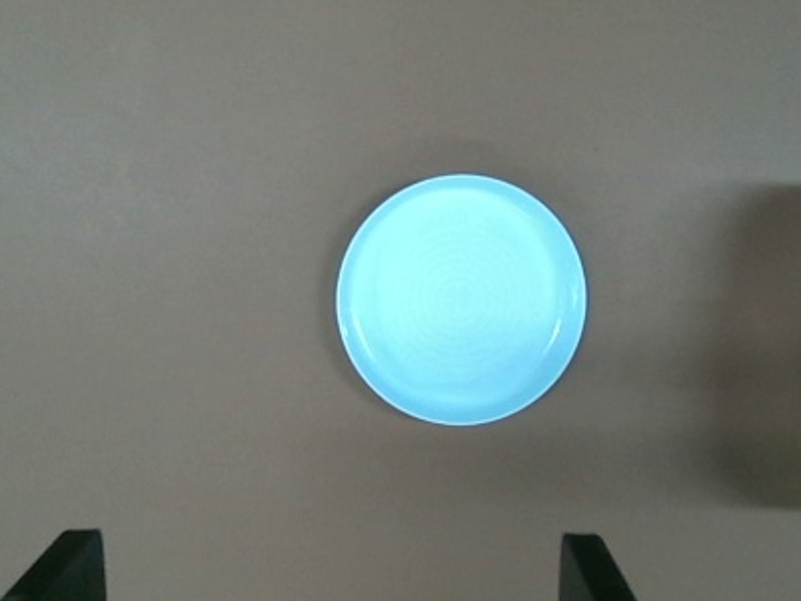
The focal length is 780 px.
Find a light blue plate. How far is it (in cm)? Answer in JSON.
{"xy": [460, 276], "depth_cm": 58.4}
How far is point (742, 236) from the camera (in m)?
0.604
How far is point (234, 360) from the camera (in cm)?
58.3
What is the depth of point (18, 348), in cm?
57.3
